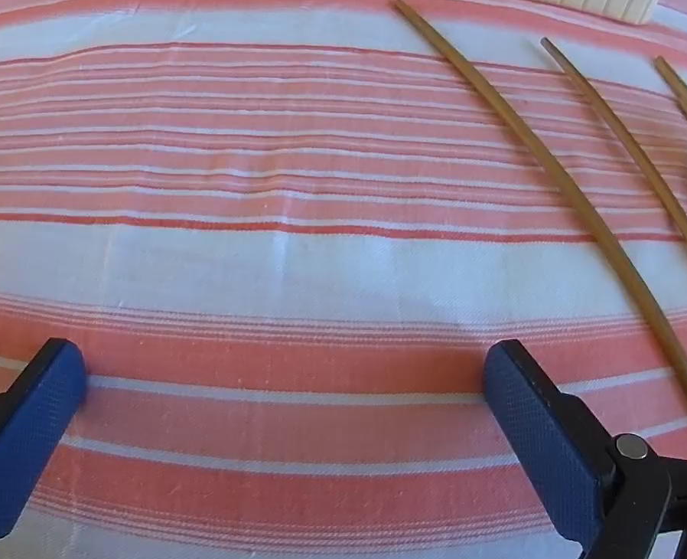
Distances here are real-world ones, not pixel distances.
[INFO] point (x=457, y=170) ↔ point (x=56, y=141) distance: 13.3 cm
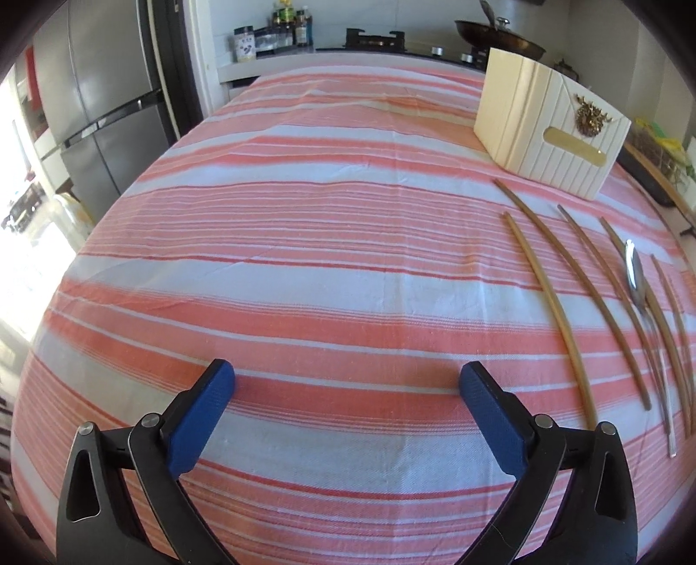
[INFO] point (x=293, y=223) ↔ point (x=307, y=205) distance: 1.9 cm
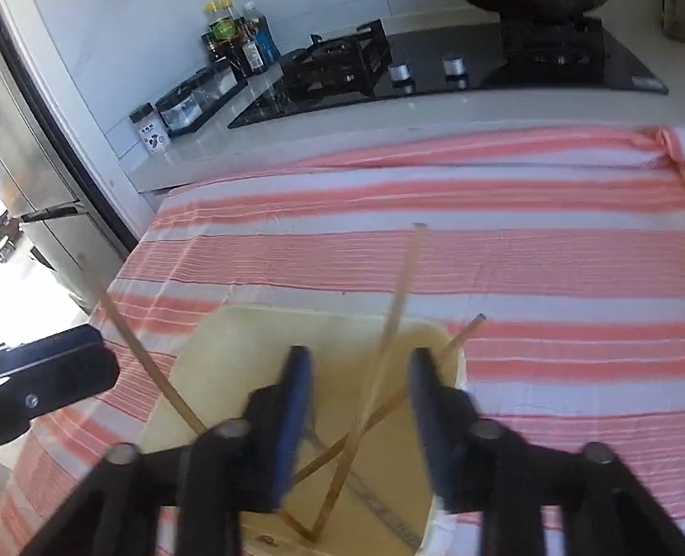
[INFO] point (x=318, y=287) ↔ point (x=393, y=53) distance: 56.5 cm
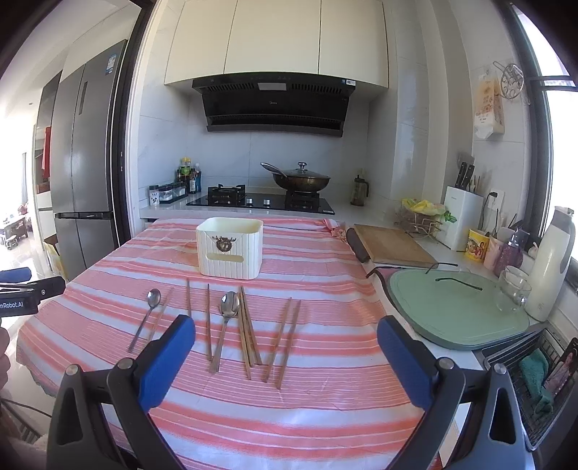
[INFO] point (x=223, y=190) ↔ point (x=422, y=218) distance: 104.1 cm
